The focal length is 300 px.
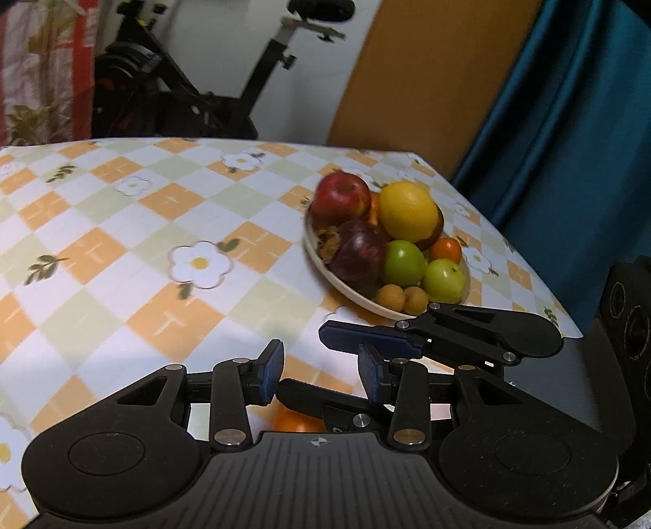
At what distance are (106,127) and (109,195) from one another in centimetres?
97.6

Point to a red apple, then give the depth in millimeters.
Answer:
[341,199], 280 millimeters

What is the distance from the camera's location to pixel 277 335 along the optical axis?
0.22 meters

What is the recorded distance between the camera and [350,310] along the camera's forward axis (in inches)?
10.33

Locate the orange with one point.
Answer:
(296,423)

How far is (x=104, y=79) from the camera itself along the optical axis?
0.72 m

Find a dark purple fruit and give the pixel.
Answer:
(359, 254)

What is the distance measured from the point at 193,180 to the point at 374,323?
0.26 metres

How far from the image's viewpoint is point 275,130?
1180mm

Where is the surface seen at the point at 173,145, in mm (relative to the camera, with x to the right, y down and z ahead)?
(-209, -184, 369)

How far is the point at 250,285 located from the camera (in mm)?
248

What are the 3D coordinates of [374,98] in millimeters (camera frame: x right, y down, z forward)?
(114, -375, 562)

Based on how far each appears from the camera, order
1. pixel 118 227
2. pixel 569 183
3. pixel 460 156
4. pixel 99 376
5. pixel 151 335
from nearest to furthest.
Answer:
pixel 99 376, pixel 151 335, pixel 118 227, pixel 569 183, pixel 460 156

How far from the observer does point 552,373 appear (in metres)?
0.11

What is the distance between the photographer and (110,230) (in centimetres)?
23.4

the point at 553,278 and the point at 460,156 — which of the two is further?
the point at 460,156

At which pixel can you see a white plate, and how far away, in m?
[349,290], 0.240 m

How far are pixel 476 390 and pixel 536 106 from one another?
2.355 ft

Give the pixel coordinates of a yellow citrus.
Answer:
(409, 211)

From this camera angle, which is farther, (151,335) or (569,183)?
(569,183)

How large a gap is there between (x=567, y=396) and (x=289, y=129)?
1.30m

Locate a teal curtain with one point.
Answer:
(569, 143)

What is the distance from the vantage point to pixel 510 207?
0.57 metres
